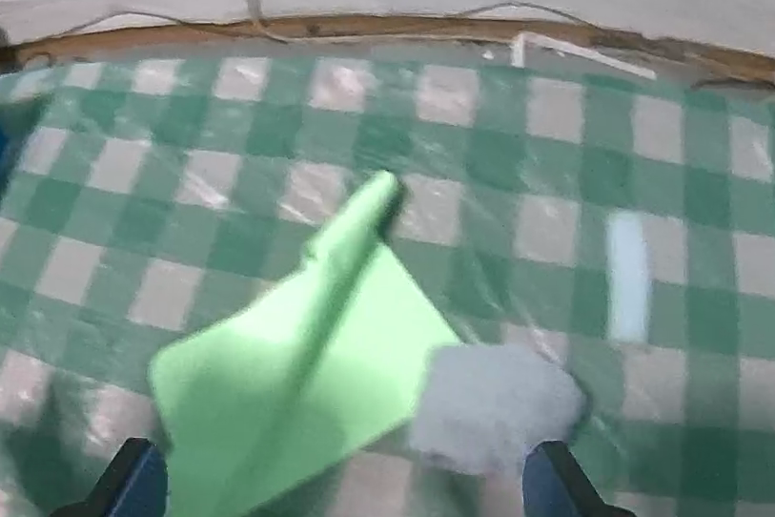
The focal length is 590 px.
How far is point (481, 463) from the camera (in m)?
0.21
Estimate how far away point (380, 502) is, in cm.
23.4
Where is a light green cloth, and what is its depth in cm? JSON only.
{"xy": [266, 398], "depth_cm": 25.8}
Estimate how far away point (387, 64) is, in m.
0.31
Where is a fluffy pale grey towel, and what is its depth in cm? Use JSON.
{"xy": [494, 403], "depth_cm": 21.1}
